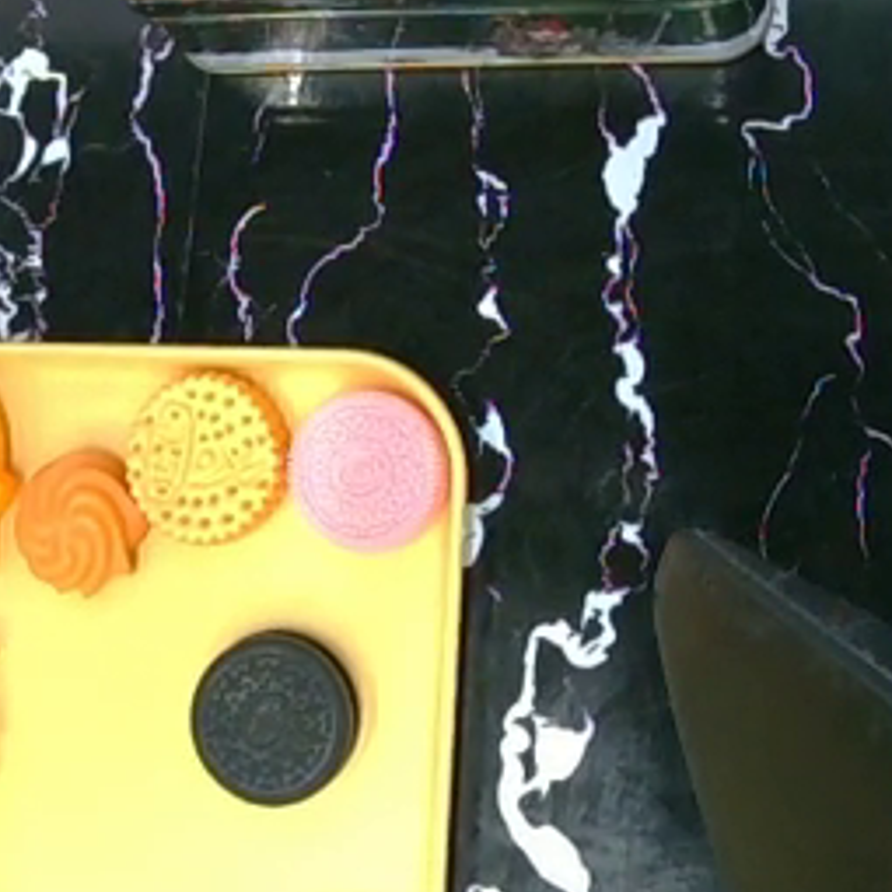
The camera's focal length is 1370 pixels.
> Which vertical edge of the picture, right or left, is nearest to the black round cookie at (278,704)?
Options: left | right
left
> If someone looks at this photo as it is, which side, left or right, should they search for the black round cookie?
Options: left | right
left
